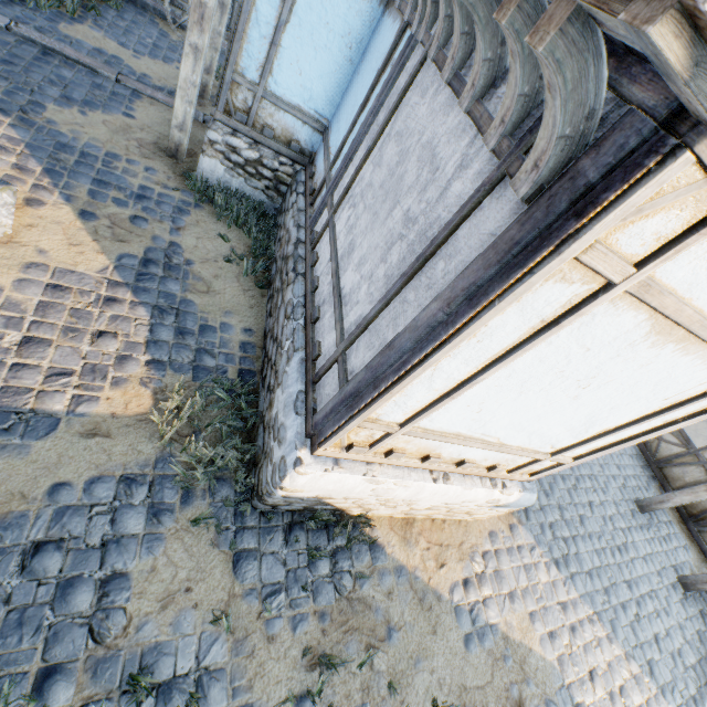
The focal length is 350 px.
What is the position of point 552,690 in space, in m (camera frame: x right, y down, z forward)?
(2.34, 3.96, 4.15)

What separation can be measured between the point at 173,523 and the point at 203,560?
0.42 m

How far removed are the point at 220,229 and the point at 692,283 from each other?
18.3 ft

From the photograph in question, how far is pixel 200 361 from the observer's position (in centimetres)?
412

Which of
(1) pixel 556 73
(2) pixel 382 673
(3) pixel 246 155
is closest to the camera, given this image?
(1) pixel 556 73

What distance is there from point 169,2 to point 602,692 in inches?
620

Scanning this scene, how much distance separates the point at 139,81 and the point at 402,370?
8.05m

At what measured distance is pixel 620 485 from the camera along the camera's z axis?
25.0 feet

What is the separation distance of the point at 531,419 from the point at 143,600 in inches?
135

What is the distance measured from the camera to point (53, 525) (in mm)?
2732

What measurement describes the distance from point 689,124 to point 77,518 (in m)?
4.25

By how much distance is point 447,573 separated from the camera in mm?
4277

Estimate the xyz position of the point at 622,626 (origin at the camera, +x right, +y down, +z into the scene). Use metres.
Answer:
(4.05, 4.11, 5.32)

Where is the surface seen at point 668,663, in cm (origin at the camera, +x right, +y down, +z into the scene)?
(482, 474, 540)

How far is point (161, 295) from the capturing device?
4340mm

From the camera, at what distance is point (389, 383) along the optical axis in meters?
2.30

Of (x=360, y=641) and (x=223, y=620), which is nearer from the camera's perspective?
(x=223, y=620)

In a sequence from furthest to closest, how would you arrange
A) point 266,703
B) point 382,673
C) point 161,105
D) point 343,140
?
point 161,105 > point 343,140 > point 382,673 > point 266,703

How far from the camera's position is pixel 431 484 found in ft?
11.8

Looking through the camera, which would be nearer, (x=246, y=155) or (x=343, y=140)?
(x=343, y=140)

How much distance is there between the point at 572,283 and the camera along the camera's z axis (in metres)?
1.68

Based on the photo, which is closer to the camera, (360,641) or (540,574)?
(360,641)

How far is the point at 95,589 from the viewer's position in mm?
2660
